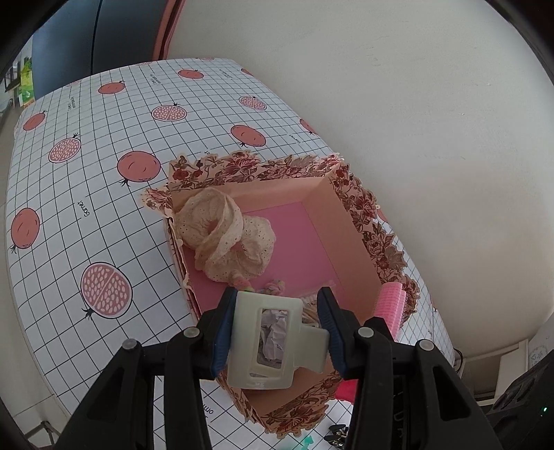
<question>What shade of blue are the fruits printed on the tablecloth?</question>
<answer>They're not blue; they're red or pink.</answer>
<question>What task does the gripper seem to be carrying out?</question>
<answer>It seems to be putting a pale plastic object into a box or lifting it out.</answer>
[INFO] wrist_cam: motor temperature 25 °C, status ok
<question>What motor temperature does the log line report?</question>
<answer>25 °C</answer>
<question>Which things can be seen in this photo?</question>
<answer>A gripper, a pale plastic object, a lace-trimmed box, a scrunched beige fabric item, a pink item and a patterned tablecloth.</answer>
<question>Hey, which is nearer the camera, the floral-rimmed box near (360, 222) or point (306, 81)? Reply in plain English.</question>
<answer>The floral-rimmed box near (360, 222), it seems.</answer>
